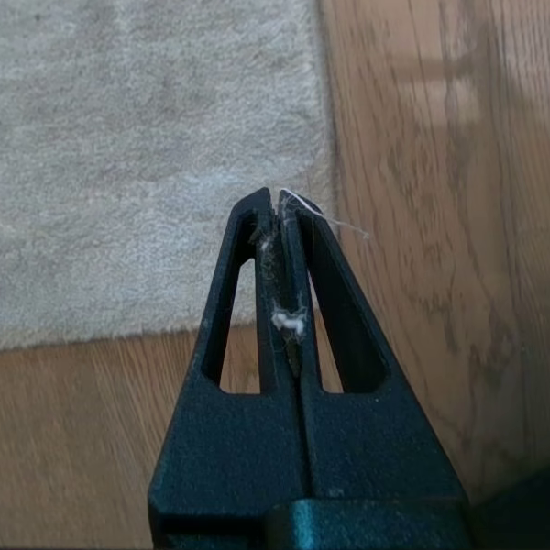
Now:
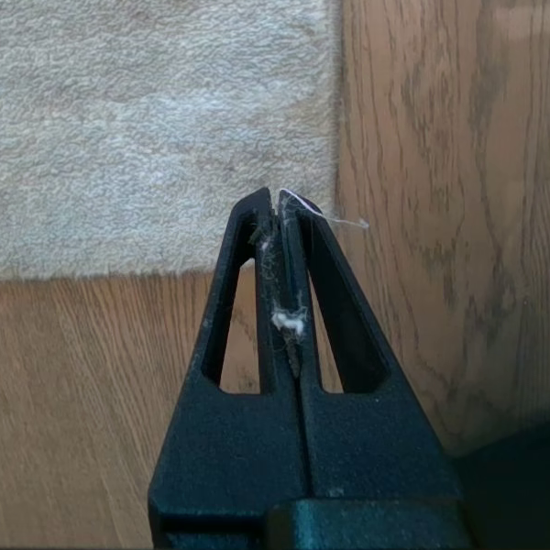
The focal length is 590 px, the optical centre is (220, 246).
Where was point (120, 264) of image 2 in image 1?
[152, 322]
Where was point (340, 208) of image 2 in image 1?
hidden
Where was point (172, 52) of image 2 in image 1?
[194, 138]
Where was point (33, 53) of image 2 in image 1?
[80, 144]
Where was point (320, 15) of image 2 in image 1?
[314, 102]
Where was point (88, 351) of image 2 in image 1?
[122, 410]
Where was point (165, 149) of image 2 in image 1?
[190, 219]
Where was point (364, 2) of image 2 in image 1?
[349, 92]
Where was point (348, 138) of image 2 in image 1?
[346, 204]
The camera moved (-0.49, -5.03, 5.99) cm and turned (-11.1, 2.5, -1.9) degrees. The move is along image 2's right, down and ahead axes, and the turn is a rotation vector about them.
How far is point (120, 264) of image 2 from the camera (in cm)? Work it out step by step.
Same point in image 1: (152, 322)
Lens distortion: small
Without the rotation = (152, 322) rotated by (11.1, -2.5, 1.9) degrees = (126, 205)
Disparity in y = 205 - 264 = -59 px
Pixels from centre = 205 - 246 = -41 px
Depth = (focal length * move down - pixels from centre * move ahead) / disparity = (590 * (-5.03) - (-41) * 5.99) / (-59) = (-2967.7 - (-245.59)) / (-59) = -2722.11 / (-59) = 46.1 cm
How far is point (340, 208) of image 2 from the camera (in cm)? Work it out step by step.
Same point in image 1: hidden, so can't triangulate
Estimated depth ~ 45.4 cm
